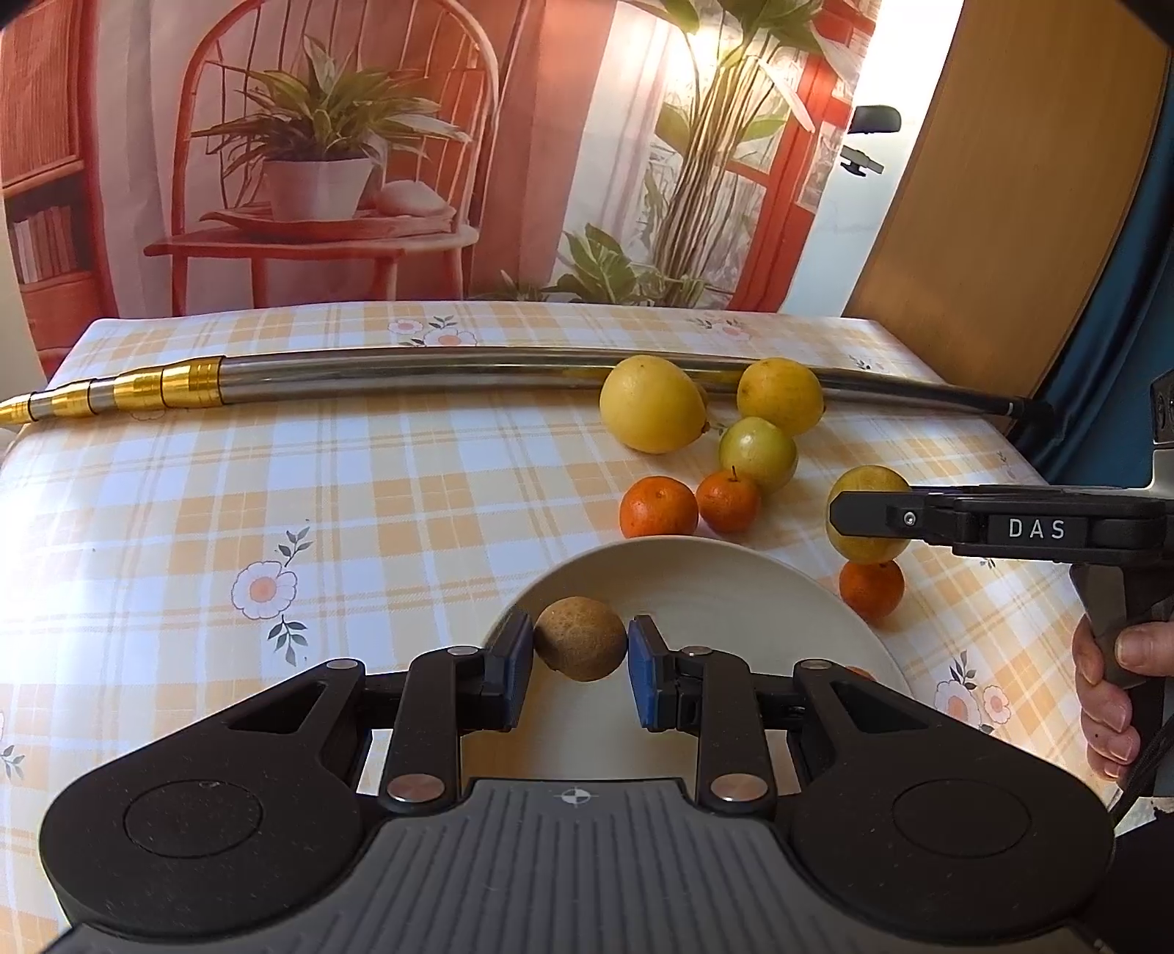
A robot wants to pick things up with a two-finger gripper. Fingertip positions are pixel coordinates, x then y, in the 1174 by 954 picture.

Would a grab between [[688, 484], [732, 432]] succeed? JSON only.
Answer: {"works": false, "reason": "misses"}

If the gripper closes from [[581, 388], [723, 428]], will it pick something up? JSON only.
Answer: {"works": true}

